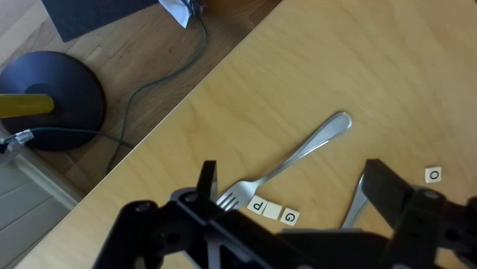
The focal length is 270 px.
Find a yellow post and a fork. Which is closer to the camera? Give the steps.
Yellow post: at (19, 105), depth ≈ 75.5 cm
Fork: at (239, 194), depth ≈ 31.8 cm
Depths: 31.8 < 75.5
Closer to the camera: fork
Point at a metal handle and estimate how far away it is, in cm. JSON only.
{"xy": [337, 124], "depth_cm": 31.8}
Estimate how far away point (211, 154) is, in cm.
31.2
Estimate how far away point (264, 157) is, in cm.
31.8
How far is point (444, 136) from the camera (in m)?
0.337
